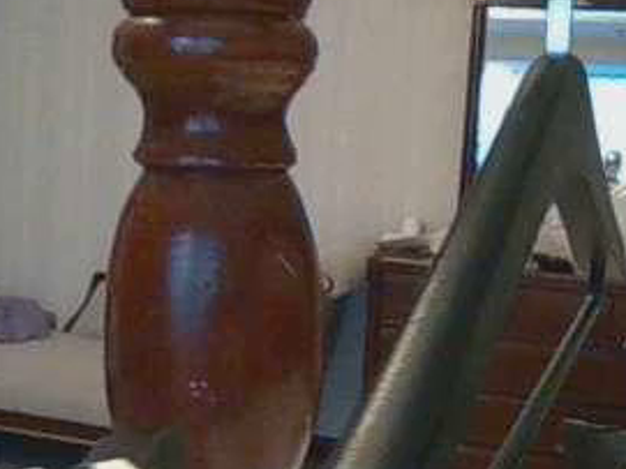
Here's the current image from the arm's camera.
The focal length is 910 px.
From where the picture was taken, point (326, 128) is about 3.44 meters away.
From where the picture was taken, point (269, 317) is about 0.31 meters away.
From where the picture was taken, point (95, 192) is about 3.69 meters away.
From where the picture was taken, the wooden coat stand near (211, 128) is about 0.30 meters away.
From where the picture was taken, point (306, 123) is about 3.45 meters away.
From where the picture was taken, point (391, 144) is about 3.39 meters away.
